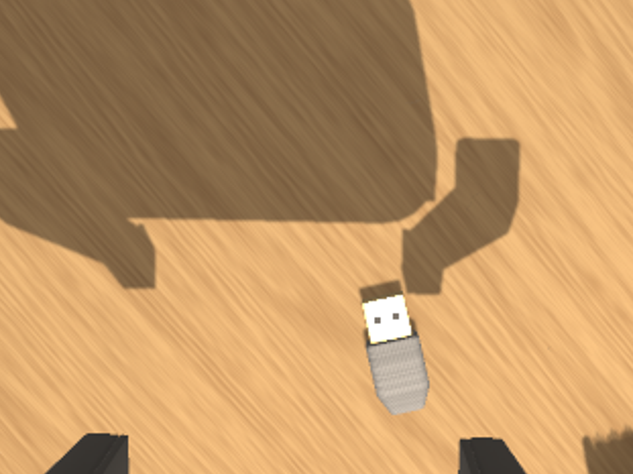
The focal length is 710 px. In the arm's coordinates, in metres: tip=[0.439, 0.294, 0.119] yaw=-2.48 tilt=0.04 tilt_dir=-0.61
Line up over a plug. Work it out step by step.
Plug: at (395, 354)
Spot straight below the gripper: (313, 361)
Error right in the picture ≈ 0.023 m
Error up in the picture ≈ 0.005 m
Picture right, in the arm's axes = (cos(yaw), sin(yaw)) = (cos(-2.48), sin(-2.48)) = (-0.789, -0.614)
Picture up, in the arm's axes = (-sin(yaw), cos(yaw)) = (0.614, -0.789)
Move = error right × picture right + error up × picture up = 0.023 × (-0.789, -0.614) + 0.005 × (0.614, -0.789) = (-0.015, -0.018) m
Goal = tip + move = (0.439, 0.294) + (-0.015, -0.018) = (0.424, 0.276) m
Distance to move = √((-0.015)² + (-0.018)²) = 0.023 m
Lined up before the move (within 0.02 m)? 0.023 ≥ 0.02, so no
